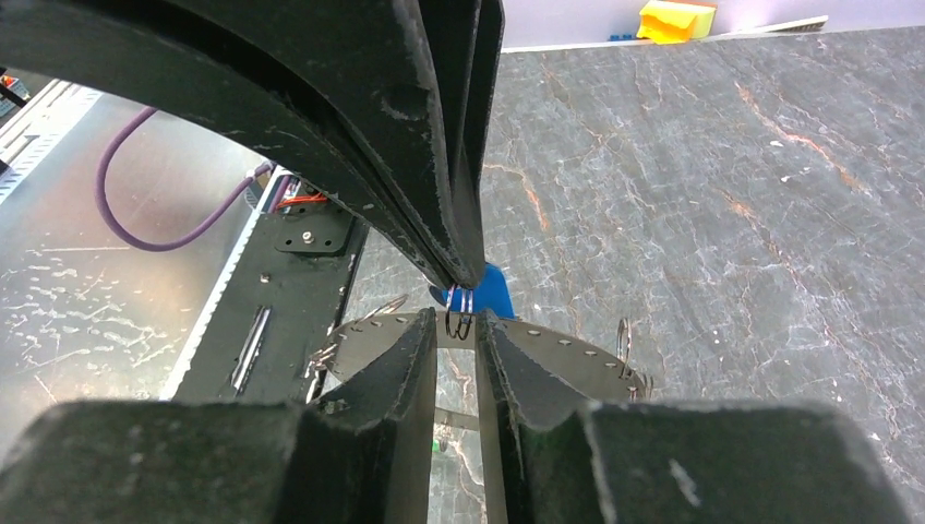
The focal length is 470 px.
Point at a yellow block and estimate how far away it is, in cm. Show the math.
Location: (675, 22)
Endpoints: (642, 19), (710, 27)
Size in the image = √((710 - 642)² + (27 - 19)²) = 68 px
Actual size ≈ 8.2 cm
Distance = focal length · actual size / size in the image = 470 · 8.2 / 68 = 56.7 cm
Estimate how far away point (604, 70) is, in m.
0.548
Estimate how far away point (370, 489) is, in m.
0.055
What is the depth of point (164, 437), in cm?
3.2
